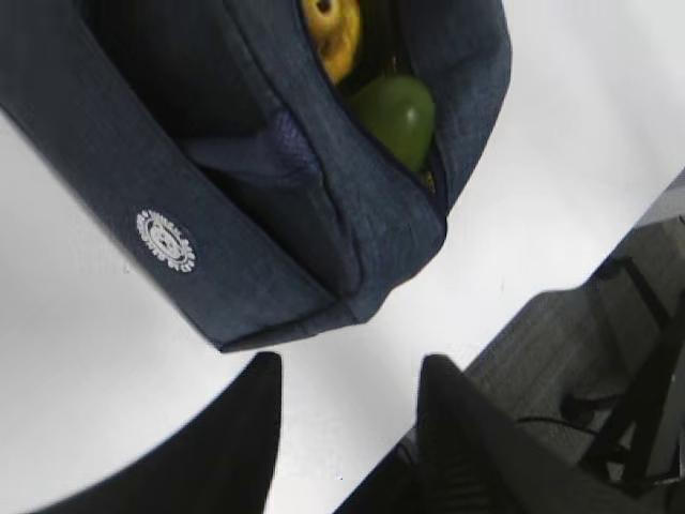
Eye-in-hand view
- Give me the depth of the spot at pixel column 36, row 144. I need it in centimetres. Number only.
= 27.5
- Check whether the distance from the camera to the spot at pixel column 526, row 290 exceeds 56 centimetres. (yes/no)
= no
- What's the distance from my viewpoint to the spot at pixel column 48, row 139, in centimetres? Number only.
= 25.5
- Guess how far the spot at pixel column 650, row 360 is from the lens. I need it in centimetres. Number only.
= 42.0
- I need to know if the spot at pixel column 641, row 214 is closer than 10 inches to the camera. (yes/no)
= no
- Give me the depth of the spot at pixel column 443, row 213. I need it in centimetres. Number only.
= 19.9
